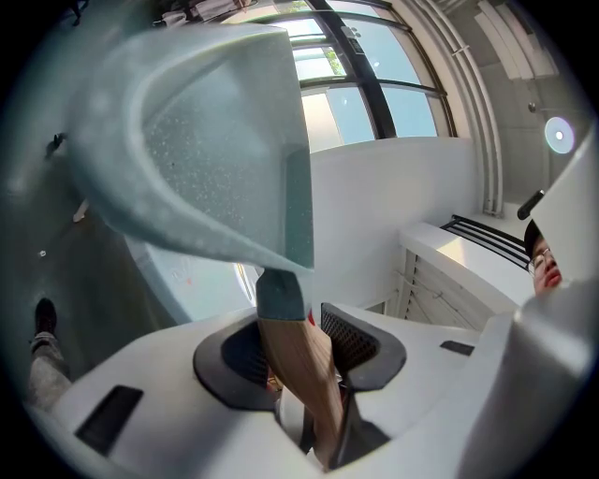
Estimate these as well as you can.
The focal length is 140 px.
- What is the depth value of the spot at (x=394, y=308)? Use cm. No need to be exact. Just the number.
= 215
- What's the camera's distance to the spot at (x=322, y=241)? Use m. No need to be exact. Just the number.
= 1.60
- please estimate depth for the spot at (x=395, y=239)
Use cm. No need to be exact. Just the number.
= 165
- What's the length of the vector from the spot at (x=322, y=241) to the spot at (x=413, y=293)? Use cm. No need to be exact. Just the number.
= 181
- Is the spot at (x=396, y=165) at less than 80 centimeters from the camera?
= Nope
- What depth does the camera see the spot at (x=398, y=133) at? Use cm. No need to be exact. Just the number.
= 142
